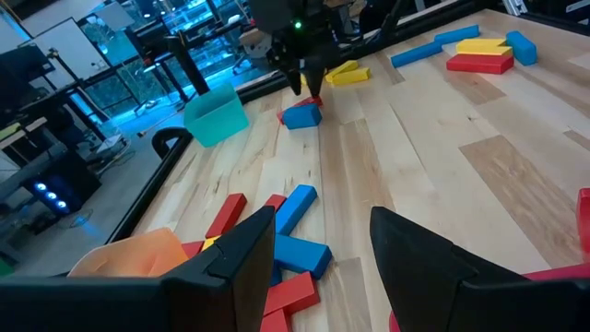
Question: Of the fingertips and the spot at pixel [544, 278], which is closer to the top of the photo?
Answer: the fingertips

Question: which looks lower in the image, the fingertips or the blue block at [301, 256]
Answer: the blue block at [301, 256]

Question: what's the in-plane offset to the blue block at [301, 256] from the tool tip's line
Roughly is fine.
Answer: 0.01 metres left / 0.12 metres down

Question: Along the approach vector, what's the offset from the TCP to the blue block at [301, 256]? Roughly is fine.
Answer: 0.14 metres

